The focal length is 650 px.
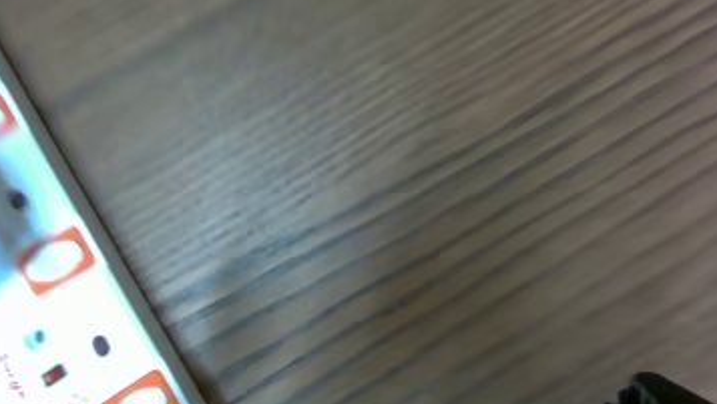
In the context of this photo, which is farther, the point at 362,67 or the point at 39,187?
the point at 362,67

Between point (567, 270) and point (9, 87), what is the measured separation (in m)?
0.206

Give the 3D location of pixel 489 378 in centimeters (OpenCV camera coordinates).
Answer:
(4.4, 6.1, 23.3)

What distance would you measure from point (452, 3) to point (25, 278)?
0.176 m

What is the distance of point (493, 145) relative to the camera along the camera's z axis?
0.782 feet

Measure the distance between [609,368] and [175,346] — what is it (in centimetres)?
15.1

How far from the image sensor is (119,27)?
0.765ft

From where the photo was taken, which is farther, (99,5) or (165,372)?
(99,5)

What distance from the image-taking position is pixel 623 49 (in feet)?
0.799

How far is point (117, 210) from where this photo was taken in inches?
9.02

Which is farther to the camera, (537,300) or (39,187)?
(537,300)

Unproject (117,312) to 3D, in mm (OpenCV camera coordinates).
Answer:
(-78, 35, 205)

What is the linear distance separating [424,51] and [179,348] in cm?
13.8

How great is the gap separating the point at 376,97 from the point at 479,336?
0.301 feet

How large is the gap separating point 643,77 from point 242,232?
156 mm

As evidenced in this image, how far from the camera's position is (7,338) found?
0.199m

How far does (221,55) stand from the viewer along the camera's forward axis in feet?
0.769

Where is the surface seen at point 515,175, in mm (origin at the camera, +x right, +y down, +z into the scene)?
(55, -10, 238)

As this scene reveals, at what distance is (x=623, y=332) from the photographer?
237 millimetres

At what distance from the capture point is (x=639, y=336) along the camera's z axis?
0.237 metres

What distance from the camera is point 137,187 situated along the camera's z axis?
230 millimetres
